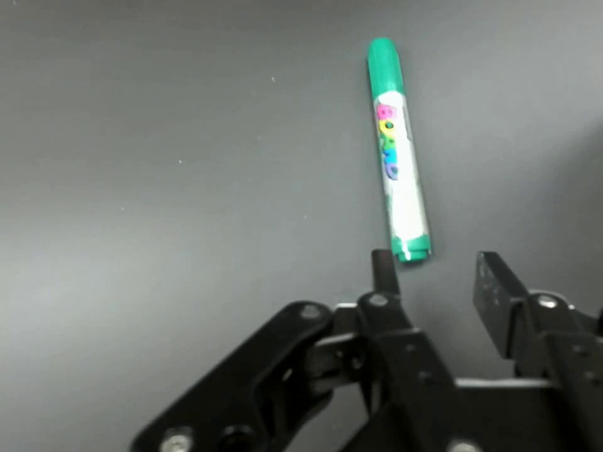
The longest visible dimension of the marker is 12.2 cm.
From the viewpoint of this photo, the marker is 23.4 cm away.
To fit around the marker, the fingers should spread 1.7 cm.
